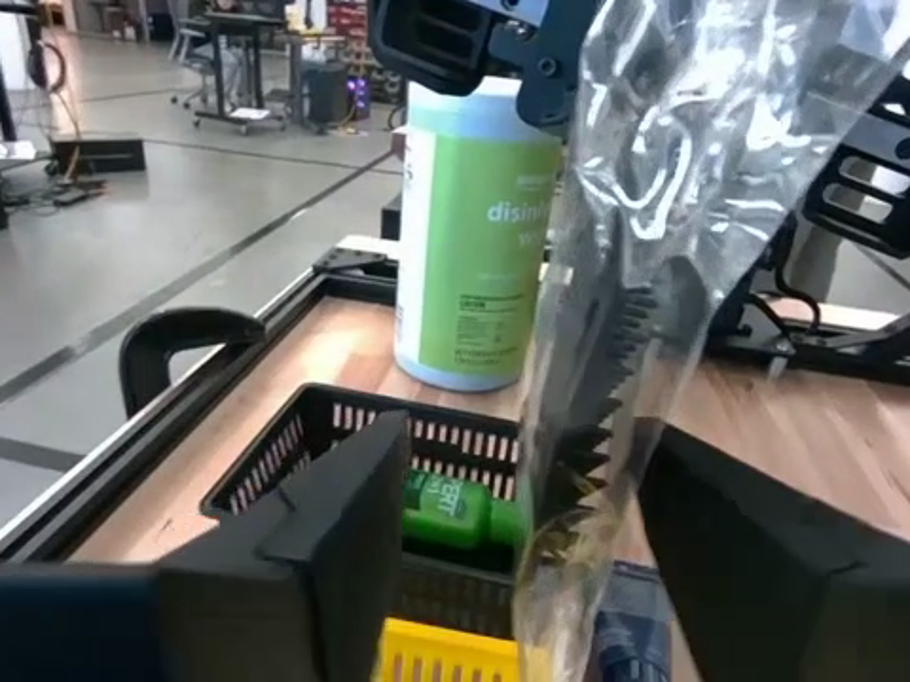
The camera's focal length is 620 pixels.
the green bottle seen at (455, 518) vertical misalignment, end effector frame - 13.1 centimetres down
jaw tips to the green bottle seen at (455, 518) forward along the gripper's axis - 16.4 centimetres
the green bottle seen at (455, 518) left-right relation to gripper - left
